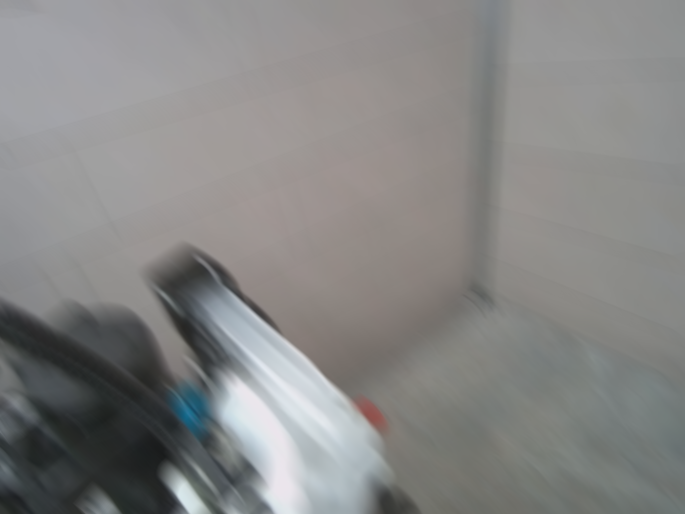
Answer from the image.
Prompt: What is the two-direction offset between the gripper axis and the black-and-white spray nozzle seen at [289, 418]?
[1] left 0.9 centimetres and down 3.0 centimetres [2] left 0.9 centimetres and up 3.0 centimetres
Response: [2] left 0.9 centimetres and up 3.0 centimetres

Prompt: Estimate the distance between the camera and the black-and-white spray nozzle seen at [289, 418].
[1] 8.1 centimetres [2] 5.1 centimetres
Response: [1] 8.1 centimetres

